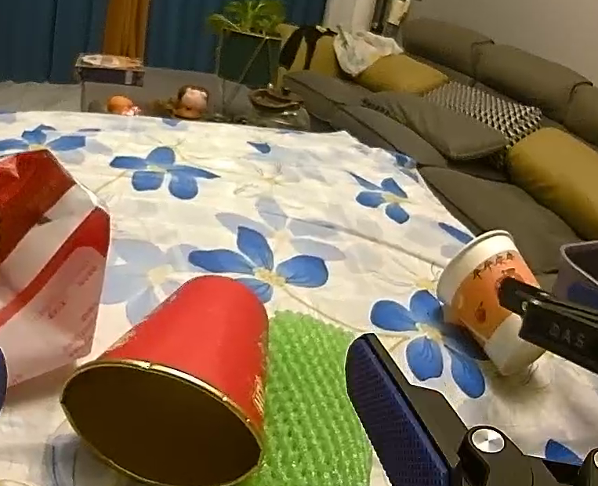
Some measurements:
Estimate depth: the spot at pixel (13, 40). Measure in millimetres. 2472 mm.
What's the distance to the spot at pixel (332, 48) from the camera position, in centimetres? 270.8 cm.
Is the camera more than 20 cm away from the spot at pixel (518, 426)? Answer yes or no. Yes.
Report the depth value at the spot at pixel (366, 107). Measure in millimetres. 2177 mm.
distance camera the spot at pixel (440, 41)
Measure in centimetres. 257.0 cm.
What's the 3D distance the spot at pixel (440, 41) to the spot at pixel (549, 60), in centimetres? 72.7 cm.
